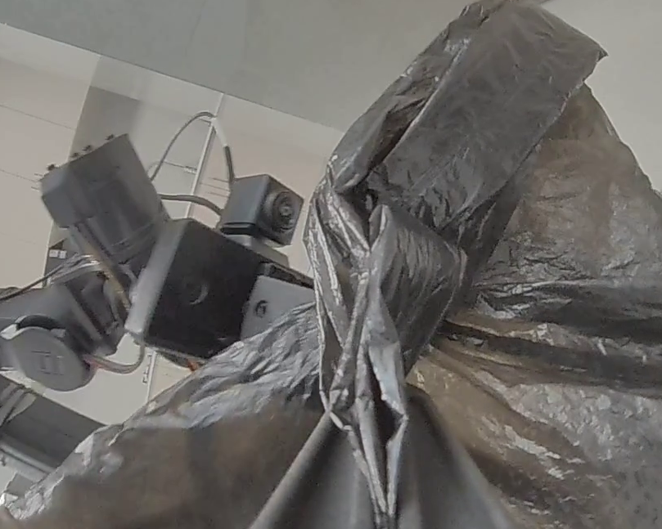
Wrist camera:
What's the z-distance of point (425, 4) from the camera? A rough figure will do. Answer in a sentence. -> The range from the camera to point (425, 4) is 0.85 m.
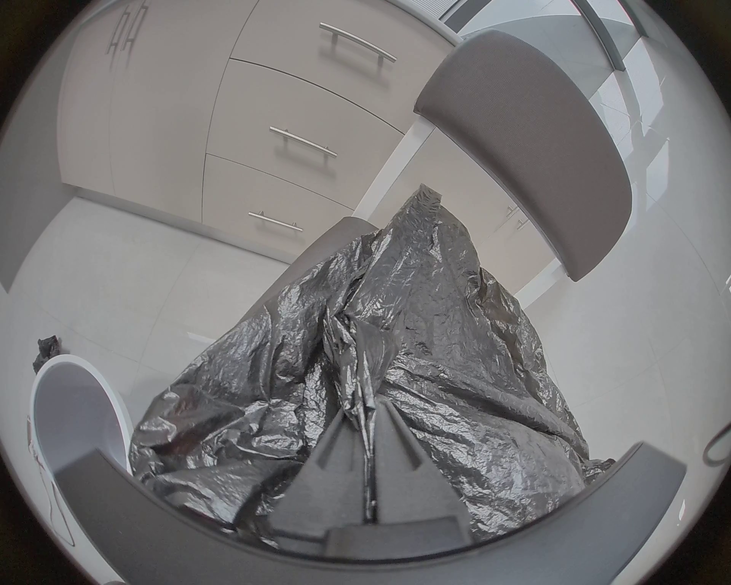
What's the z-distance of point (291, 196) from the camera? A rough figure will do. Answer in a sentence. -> The range from the camera to point (291, 196) is 0.45 m.
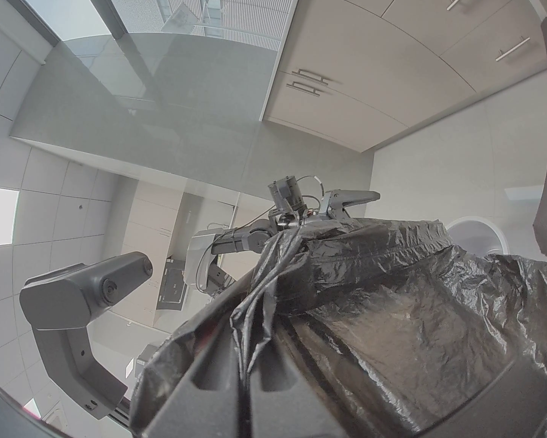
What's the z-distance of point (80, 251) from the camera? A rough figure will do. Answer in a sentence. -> The range from the camera to point (80, 251) is 1.96 m.
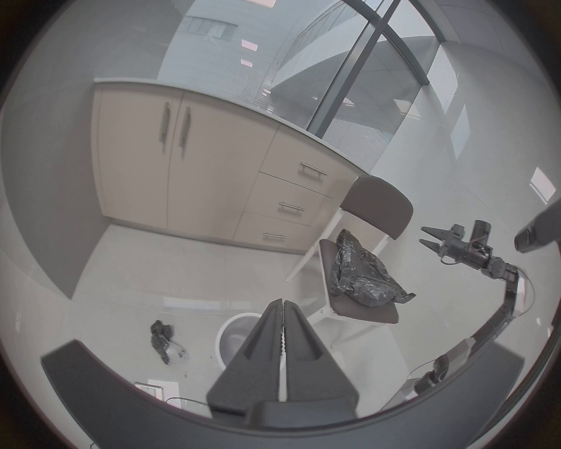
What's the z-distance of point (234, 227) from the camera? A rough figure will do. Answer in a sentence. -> The range from the camera to point (234, 227) is 0.81 m.
